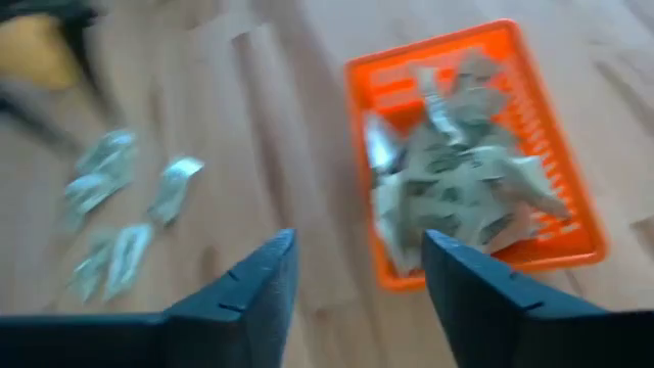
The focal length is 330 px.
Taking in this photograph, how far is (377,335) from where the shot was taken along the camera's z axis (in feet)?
0.73

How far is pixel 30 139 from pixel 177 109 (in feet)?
0.63

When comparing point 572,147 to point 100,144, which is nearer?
point 572,147

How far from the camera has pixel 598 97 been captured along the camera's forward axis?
0.23m

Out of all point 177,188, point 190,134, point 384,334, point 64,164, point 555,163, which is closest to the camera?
point 555,163

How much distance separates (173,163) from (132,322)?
30.5 centimetres

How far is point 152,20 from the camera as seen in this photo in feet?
1.26

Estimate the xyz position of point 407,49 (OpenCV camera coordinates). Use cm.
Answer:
(5.0, -9.1, 22.1)

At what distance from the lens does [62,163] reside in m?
0.35

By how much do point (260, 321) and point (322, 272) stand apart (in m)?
0.18

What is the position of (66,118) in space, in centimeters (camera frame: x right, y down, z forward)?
(-29.8, -7.6, 36.7)

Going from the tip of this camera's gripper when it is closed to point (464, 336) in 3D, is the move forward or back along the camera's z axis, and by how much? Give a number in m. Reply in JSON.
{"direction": "back", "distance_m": 0.030}

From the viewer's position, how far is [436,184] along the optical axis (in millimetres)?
191

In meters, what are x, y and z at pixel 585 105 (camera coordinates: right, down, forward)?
(0.181, -0.057, 0.235)

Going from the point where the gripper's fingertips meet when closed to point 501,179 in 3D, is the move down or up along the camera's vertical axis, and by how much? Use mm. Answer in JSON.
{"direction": "up", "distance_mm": 22}

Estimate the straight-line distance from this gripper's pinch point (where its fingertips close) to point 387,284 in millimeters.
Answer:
79

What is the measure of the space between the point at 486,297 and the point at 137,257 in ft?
0.97

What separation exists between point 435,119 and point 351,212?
0.10 metres

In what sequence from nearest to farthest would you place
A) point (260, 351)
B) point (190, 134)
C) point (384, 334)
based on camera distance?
point (260, 351), point (384, 334), point (190, 134)

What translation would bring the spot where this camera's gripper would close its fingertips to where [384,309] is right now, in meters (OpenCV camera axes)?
(0.025, 0.066, 0.117)

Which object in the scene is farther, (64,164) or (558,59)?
(64,164)

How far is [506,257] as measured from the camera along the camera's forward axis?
20.1 cm

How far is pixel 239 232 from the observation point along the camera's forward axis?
27.1 cm

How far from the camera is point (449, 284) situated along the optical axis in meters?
0.09

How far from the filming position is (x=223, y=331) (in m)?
0.05

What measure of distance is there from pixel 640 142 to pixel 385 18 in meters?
0.22
